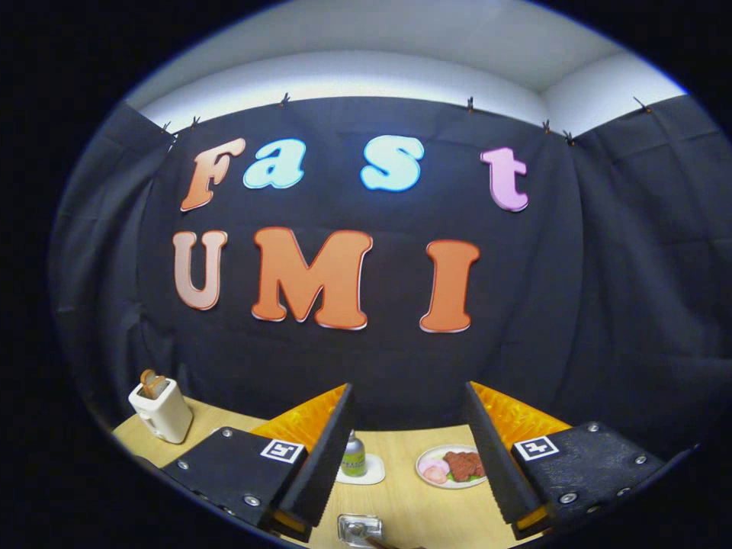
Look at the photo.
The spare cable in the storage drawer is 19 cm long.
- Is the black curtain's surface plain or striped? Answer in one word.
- Plain
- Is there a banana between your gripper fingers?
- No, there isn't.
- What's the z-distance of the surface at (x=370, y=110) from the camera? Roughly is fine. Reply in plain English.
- The photo places the surface at (x=370, y=110) at a depth of 74 cm.
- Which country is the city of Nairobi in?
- Nairobi is in Kenya.
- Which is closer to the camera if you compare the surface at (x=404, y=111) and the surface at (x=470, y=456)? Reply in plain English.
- In the depth comparison of the surface at (x=404, y=111) and the surface at (x=470, y=456), the closer one is the surface at (x=470, y=456).
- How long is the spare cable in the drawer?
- 19 cm
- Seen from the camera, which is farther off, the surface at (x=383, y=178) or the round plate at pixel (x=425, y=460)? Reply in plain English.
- Measured from the camera, the farther of the surface at (x=383, y=178) and the round plate at pixel (x=425, y=460) is the surface at (x=383, y=178).
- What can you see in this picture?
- Two gripper fingers reach over a wooden table holding a white toaster, a bottle and a plate of food, with colourful letters on a black curtain behind.
